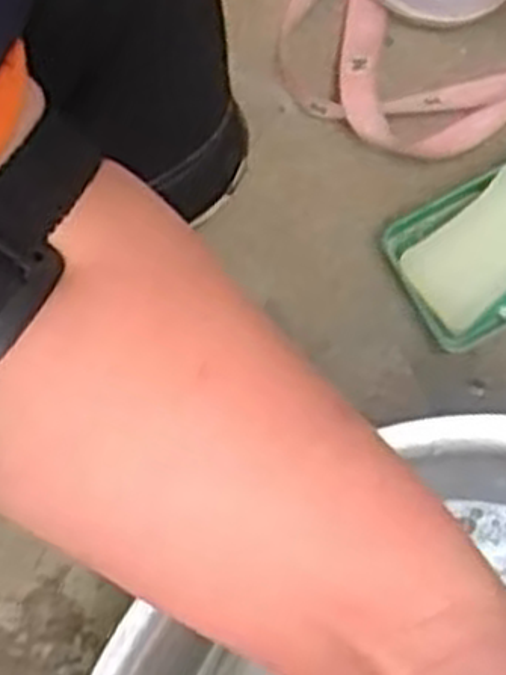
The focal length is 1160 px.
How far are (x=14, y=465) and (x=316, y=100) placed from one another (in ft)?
1.312

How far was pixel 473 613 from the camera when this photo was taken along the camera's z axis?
11.22 inches

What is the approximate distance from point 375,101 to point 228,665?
0.982 feet

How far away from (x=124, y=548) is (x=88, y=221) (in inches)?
3.18

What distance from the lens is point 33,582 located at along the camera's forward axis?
24.38 inches

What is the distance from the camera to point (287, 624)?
0.291 m

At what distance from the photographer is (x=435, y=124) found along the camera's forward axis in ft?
2.083

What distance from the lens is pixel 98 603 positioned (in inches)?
24.15

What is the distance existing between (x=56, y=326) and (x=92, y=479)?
0.125 ft

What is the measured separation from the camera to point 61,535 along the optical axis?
0.955ft

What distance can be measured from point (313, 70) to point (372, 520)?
1.325 ft

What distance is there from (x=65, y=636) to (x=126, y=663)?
0.364 feet

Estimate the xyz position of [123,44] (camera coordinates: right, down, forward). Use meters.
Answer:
(-0.040, -0.090, 0.352)

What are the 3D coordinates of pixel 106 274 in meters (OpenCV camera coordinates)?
(-0.034, -0.015, 0.273)

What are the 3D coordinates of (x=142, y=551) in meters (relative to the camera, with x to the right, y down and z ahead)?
(-0.027, 0.052, 0.288)

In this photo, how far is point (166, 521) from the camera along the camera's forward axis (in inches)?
11.08

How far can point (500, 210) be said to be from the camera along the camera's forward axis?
0.610 m

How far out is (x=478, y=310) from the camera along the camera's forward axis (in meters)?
0.604
